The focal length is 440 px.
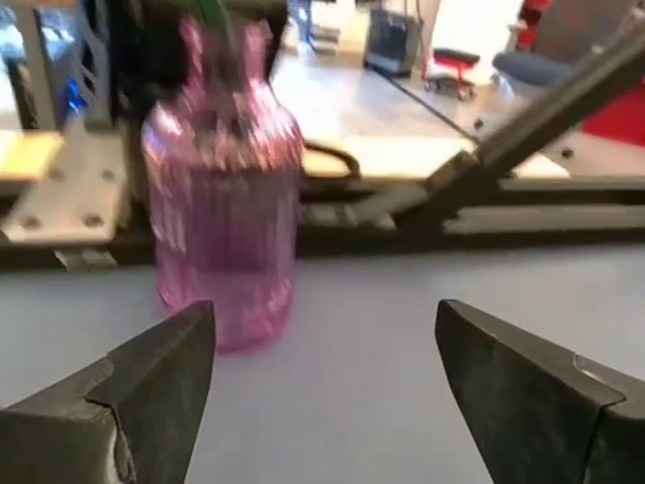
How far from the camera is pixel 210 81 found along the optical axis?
0.150 meters

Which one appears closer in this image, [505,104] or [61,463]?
[61,463]

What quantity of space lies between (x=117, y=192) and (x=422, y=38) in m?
4.192

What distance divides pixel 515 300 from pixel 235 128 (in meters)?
0.188

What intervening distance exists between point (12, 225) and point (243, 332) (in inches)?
5.17

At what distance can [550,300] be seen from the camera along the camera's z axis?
26.0 cm

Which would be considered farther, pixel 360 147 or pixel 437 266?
pixel 360 147

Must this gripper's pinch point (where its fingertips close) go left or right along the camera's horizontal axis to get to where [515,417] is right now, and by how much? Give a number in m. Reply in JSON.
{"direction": "right", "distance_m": 0.033}

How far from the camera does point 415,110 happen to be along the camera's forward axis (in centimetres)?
329.5

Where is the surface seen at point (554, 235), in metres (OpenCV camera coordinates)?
(0.154, -0.004, 0.303)

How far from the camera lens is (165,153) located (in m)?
0.155

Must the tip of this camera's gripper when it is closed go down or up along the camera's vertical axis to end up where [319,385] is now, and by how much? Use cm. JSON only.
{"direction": "down", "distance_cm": 4.1}

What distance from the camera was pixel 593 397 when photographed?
6.3 cm

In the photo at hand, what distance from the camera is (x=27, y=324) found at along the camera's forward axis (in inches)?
7.27

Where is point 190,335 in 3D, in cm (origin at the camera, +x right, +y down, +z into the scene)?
(-2.6, 1.8, 8.4)

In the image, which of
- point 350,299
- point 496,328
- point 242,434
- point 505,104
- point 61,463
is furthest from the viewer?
point 505,104

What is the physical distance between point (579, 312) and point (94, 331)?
10.05 inches

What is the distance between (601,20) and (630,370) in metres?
3.476

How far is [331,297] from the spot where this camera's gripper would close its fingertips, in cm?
12.3

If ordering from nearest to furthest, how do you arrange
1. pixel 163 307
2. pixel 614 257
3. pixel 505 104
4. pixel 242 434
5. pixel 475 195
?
pixel 242 434 → pixel 163 307 → pixel 475 195 → pixel 614 257 → pixel 505 104

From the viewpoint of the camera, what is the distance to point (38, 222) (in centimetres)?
21.1

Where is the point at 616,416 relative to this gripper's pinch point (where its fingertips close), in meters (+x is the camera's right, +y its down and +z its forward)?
(0.037, 0.002, -0.051)

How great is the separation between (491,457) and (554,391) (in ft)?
0.086

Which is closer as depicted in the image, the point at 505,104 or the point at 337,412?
the point at 337,412

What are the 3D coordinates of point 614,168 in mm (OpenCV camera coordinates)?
(1773, -446, 2791)

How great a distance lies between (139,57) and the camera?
0.175 metres

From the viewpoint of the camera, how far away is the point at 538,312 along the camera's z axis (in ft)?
0.817
